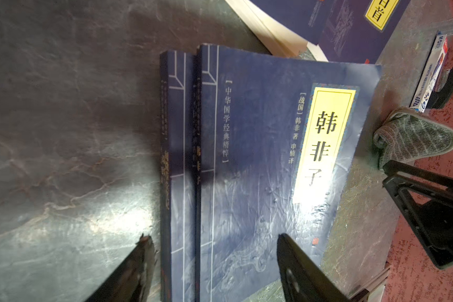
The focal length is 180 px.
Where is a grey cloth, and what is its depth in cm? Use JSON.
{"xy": [414, 136], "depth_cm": 32.5}
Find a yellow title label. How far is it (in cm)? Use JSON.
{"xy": [324, 140], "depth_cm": 13.5}
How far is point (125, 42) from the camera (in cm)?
10.9
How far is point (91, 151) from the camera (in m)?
0.109
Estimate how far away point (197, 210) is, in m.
0.114
